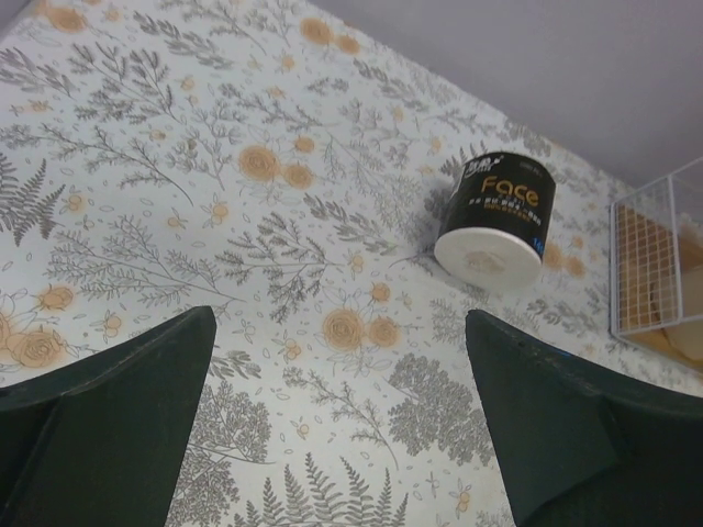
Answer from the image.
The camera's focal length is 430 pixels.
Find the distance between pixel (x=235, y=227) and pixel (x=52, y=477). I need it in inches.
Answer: 13.3 inches
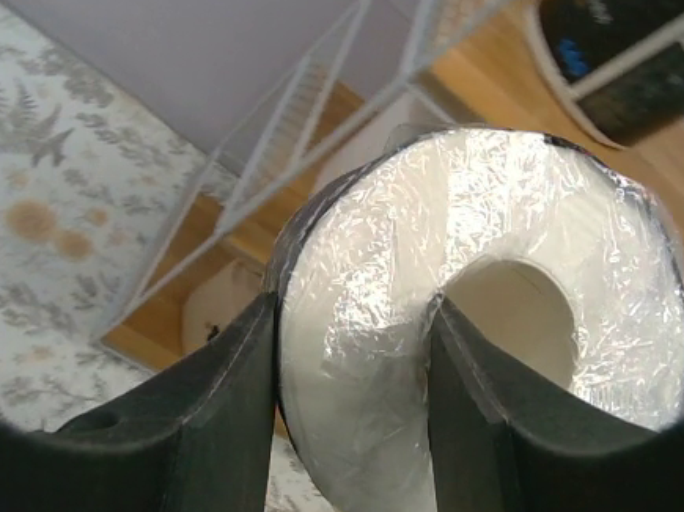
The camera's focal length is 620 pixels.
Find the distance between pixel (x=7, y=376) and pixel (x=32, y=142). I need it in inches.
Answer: 8.5 inches
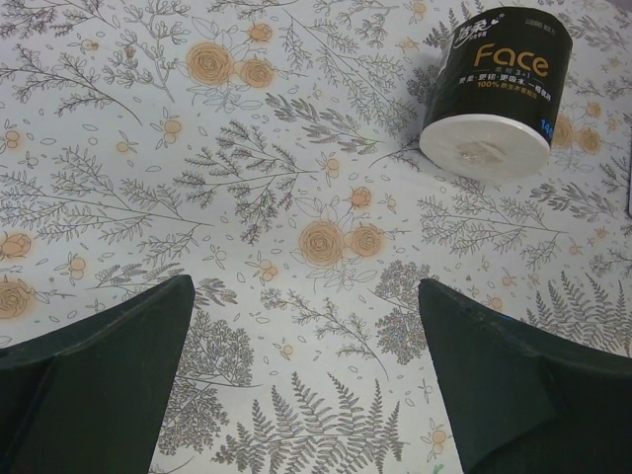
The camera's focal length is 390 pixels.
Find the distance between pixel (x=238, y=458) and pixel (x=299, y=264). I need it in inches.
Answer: 6.3 inches
